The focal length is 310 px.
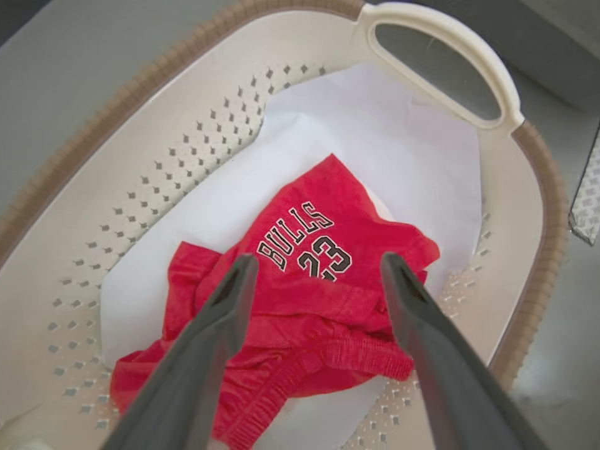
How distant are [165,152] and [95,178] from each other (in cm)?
4.7

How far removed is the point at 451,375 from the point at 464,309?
151 millimetres

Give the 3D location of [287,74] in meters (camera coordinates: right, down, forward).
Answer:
(-0.009, -0.109, 0.225)

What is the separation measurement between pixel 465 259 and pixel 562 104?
0.312 metres

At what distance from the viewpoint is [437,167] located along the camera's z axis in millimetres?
224

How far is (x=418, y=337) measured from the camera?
0.236ft

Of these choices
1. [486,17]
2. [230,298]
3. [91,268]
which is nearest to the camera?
[230,298]

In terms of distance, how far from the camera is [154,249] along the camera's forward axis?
0.228 m

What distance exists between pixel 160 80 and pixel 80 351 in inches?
6.70

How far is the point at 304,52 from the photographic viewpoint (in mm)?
211

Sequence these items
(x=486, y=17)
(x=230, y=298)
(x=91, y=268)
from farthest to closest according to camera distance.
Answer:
(x=486, y=17)
(x=91, y=268)
(x=230, y=298)

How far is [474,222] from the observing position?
21.1 centimetres

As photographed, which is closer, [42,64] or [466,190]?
[466,190]

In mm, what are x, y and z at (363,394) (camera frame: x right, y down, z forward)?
(45, 121, 209)

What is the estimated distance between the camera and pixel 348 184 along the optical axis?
233mm

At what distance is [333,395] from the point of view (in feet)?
0.691

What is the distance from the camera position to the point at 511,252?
0.582 ft

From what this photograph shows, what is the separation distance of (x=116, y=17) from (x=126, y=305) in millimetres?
334

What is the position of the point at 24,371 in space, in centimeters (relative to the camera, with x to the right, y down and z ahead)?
(-14.0, 7.4, 14.9)

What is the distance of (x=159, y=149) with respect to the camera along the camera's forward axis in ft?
0.651

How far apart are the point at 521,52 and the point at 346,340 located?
337 mm

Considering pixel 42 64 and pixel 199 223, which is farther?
pixel 42 64

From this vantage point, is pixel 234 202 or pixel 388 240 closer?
pixel 388 240
